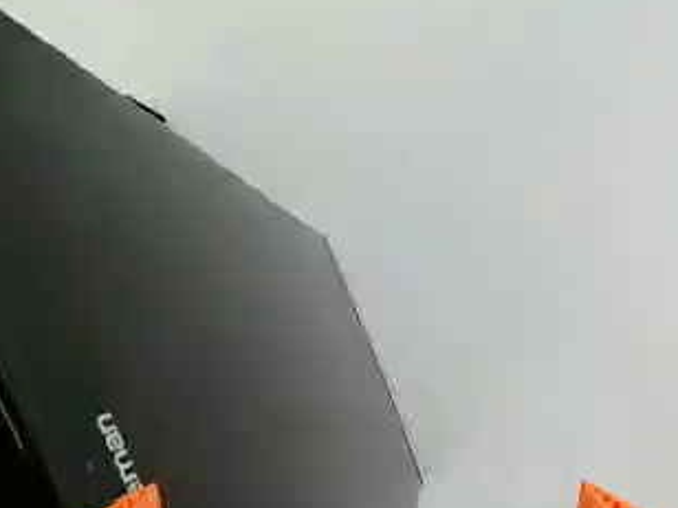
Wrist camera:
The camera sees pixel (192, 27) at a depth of 1041 millimeters.
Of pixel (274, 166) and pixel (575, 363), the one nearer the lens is pixel (575, 363).
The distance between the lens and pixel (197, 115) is 1022 millimeters.
